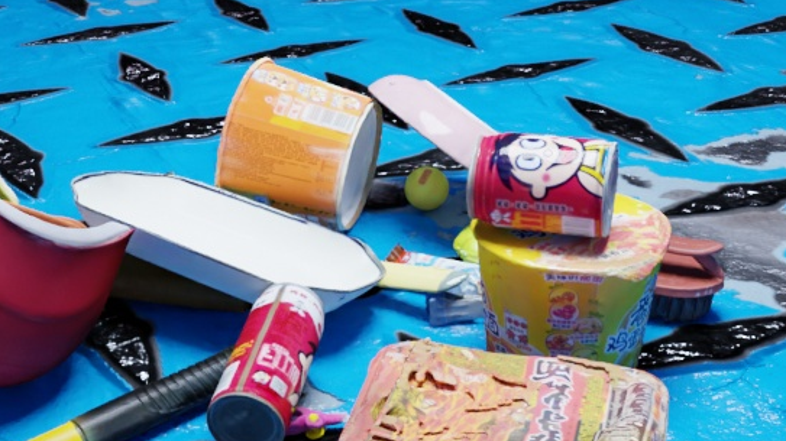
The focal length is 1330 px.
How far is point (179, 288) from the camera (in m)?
1.097
